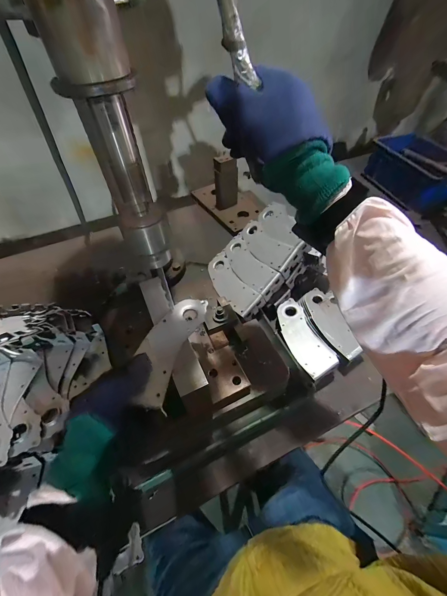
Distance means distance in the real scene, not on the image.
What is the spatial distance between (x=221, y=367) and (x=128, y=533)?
26.9 cm

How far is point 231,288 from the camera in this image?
0.566 metres

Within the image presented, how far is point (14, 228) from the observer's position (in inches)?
42.47

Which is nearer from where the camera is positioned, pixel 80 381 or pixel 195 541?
pixel 80 381

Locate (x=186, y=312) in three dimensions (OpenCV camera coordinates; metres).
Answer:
(-0.059, 0.023, 0.401)

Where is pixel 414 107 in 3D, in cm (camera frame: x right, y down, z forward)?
(101.5, -101.2, 135.5)

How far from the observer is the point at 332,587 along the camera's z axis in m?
0.228

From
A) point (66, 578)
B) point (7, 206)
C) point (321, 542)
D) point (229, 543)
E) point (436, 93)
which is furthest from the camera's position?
point (436, 93)

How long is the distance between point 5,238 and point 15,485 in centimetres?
108.4

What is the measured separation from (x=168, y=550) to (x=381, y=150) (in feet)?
4.156

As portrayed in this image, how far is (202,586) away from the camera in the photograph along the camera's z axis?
1.436 ft

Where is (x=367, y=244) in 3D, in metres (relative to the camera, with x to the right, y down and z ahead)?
(0.136, -0.051, 0.241)

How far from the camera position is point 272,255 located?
561mm

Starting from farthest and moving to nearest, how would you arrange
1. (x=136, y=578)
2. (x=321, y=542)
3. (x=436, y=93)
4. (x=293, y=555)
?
1. (x=436, y=93)
2. (x=136, y=578)
3. (x=321, y=542)
4. (x=293, y=555)

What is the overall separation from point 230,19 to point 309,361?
1.573 feet

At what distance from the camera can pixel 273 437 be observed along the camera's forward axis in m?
0.452

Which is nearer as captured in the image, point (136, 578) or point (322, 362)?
point (322, 362)

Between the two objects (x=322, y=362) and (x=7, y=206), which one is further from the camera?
(x=7, y=206)

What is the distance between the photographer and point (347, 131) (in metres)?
1.351

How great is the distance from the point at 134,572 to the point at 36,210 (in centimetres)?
138.0

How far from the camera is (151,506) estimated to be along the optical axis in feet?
1.314

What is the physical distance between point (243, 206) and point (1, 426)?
0.806 m

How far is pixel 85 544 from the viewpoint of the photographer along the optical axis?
9.49 inches
